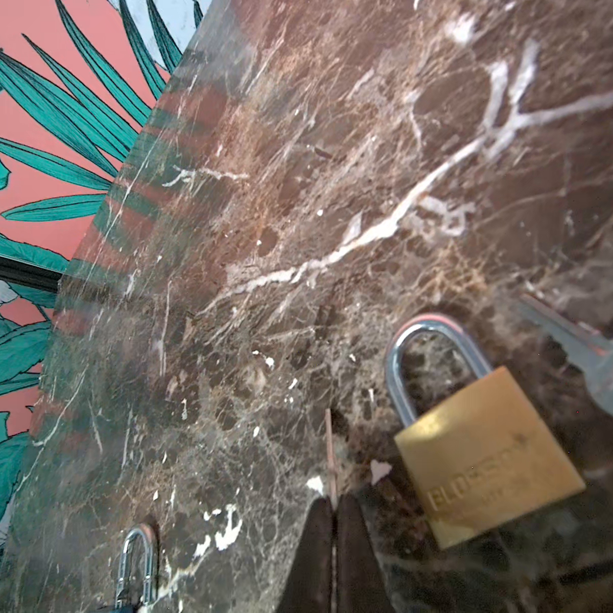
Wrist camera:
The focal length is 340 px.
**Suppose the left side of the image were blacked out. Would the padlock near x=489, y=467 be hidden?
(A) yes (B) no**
(B)

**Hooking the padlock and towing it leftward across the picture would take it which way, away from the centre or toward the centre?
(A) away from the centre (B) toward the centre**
(B)

